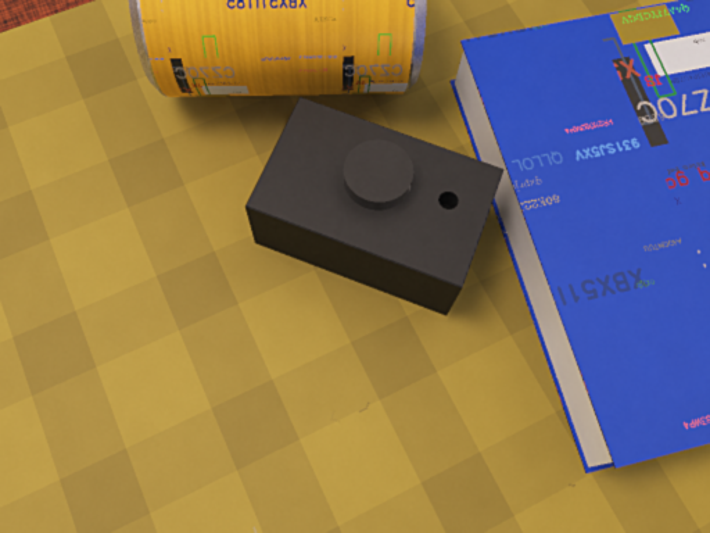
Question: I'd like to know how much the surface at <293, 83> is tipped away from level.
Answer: 81 degrees

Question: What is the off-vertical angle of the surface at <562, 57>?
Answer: 90 degrees

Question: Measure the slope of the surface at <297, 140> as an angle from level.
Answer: 0 degrees

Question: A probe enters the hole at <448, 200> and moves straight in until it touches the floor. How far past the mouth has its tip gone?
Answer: 1 cm

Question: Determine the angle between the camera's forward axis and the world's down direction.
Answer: 21 degrees

